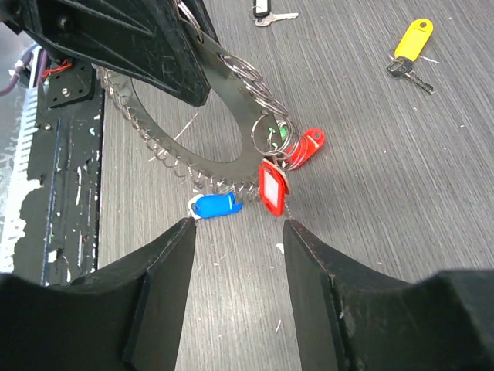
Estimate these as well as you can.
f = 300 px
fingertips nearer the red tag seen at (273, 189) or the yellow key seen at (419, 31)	the red tag
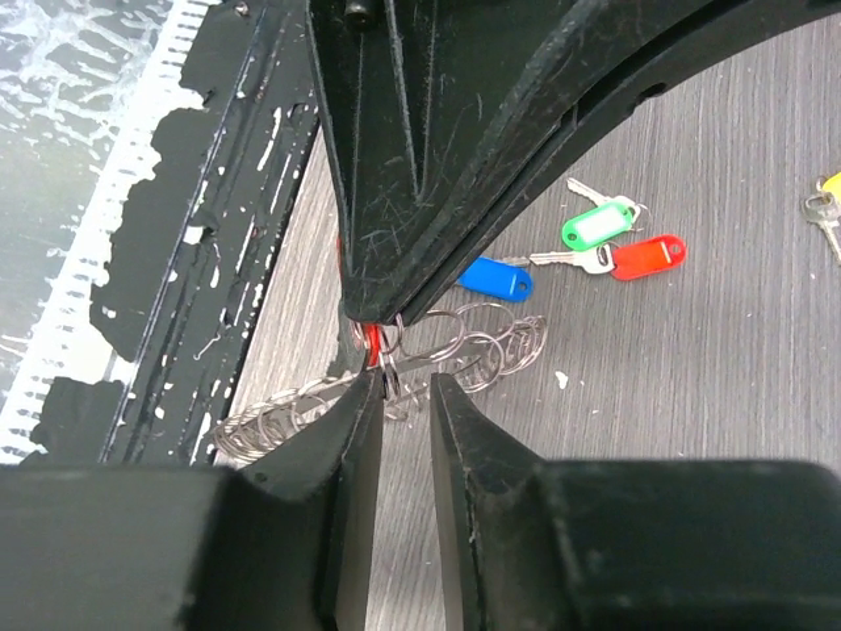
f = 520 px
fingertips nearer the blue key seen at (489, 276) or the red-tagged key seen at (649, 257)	the blue key
